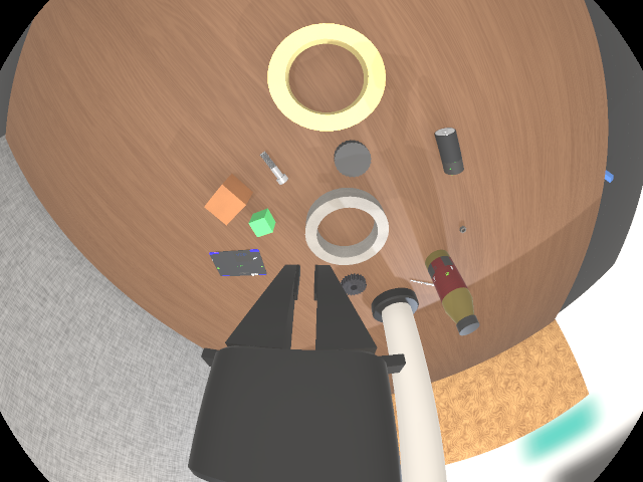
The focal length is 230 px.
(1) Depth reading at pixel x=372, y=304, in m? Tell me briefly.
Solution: Measured from the camera, pixel x=372, y=304 is 0.40 m away.
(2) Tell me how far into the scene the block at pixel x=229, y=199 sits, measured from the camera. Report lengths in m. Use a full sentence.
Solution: The camera is separated from the block at pixel x=229, y=199 by 0.24 m.
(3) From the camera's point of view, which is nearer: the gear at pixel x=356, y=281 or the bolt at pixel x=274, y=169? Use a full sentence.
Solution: Comparing the gear at pixel x=356, y=281 and the bolt at pixel x=274, y=169, the smaller distance from the camera belongs to the bolt.
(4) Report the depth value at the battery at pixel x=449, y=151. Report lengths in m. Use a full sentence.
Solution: In camera coordinates, the battery at pixel x=449, y=151 has a depth of 0.21 m.
